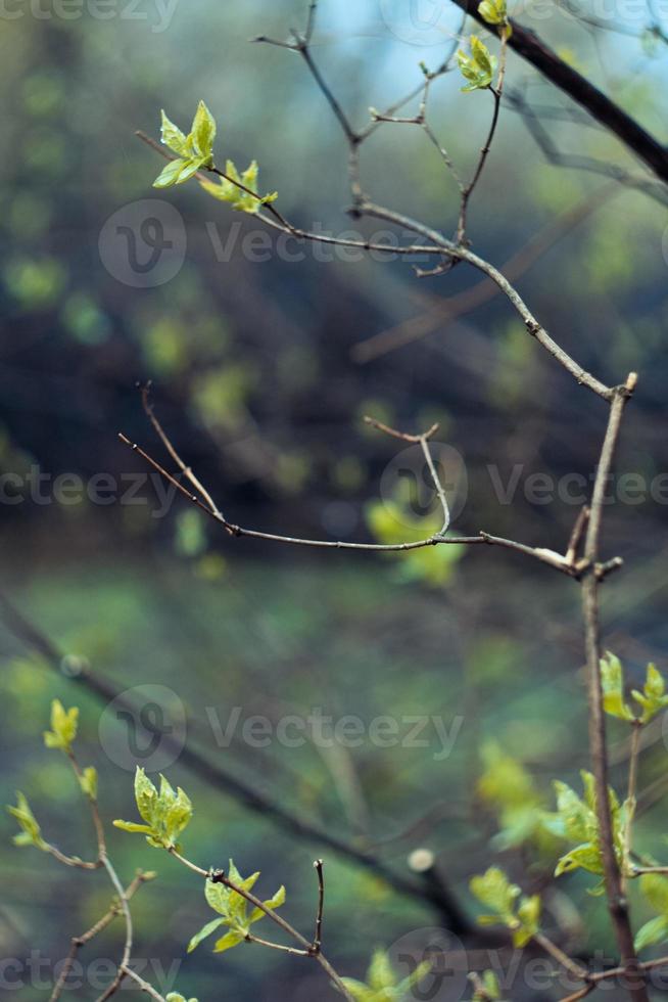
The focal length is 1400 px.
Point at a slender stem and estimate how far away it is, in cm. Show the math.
Location: (320, 907)
Edges: (318, 952), (321, 859)
Span in the image = √((321 - 318)² + (952 - 859)²) = 93 px
Physical span ≈ 3.3 cm
Depth = focal length · physical span / span in the image = 1400 · 3.3 / 93 = 49.7 cm
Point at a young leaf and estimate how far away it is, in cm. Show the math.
Location: (233, 910)
Edges: (189, 951), (258, 873)
Span in the image = √((258 - 189)² + (951 - 873)²) = 104 px
Physical span ≈ 3.8 cm
Depth = focal length · physical span / span in the image = 1400 · 3.8 / 104 = 51.2 cm
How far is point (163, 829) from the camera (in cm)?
51.1
